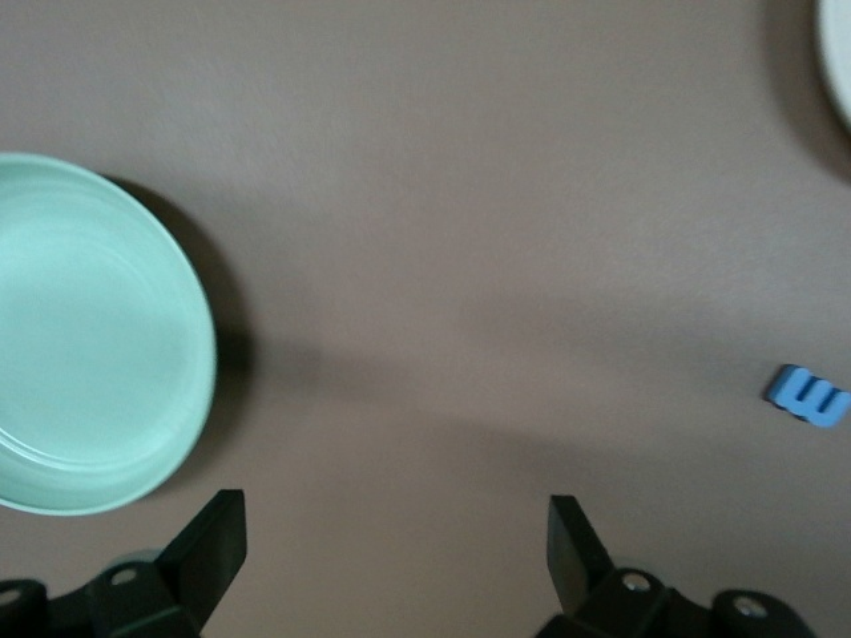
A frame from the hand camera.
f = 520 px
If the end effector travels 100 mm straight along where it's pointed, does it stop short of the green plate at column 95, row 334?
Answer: yes
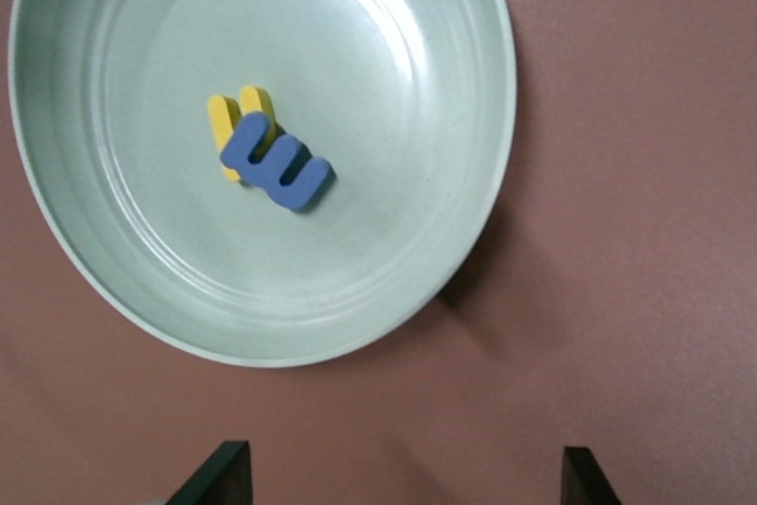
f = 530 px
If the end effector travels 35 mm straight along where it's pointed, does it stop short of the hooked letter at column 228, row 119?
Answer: yes
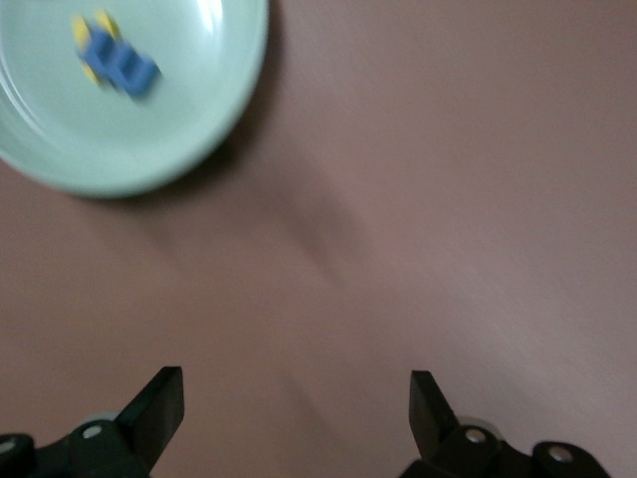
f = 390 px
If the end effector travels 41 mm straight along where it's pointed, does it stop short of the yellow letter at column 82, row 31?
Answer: yes
